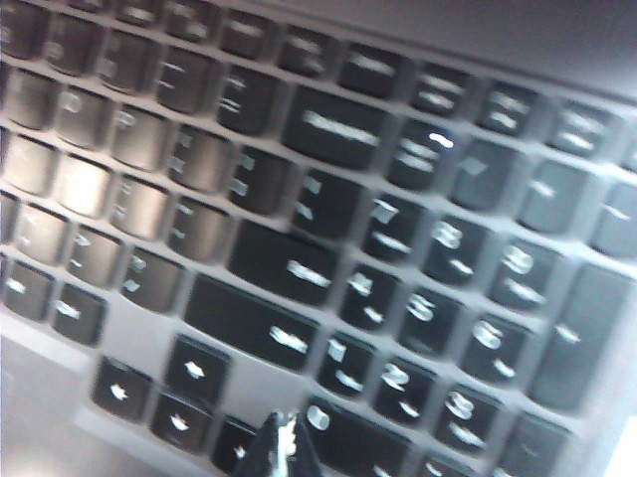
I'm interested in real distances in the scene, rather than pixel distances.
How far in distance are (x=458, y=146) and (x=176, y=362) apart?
96 mm

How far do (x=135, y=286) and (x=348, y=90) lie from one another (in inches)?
3.19

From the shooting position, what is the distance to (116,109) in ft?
0.421

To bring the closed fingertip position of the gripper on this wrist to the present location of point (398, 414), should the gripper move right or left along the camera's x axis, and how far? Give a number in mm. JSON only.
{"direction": "right", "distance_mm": 28}

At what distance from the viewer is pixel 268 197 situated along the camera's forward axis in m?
0.119

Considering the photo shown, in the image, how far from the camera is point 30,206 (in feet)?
0.453

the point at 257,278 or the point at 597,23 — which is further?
the point at 257,278

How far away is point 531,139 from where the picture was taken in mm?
102

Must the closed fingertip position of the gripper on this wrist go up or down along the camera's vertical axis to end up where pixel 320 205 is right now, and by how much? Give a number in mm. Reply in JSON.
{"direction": "up", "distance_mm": 45}

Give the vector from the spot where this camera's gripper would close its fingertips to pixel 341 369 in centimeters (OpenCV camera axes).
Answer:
(1.3, -0.3, 2.1)

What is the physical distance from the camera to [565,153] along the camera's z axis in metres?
0.101

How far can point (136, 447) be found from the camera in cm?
13.5

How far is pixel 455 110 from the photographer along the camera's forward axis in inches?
4.17

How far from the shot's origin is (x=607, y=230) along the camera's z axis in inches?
3.93

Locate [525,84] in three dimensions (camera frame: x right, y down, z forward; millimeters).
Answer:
(45, -34, 102)

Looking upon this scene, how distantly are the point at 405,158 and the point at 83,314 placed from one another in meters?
0.105

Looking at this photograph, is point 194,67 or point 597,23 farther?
point 194,67

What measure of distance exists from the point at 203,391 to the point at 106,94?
8.8cm

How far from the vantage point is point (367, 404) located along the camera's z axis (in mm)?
116

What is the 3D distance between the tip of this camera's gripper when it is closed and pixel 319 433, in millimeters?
29

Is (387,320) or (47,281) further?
(47,281)

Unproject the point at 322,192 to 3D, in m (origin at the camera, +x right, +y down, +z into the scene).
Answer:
(0.000, -0.011, 0.115)

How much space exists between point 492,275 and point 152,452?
10.8 cm

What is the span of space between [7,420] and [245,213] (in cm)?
10.9

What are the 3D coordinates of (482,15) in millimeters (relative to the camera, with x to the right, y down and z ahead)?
(36, -50, 103)
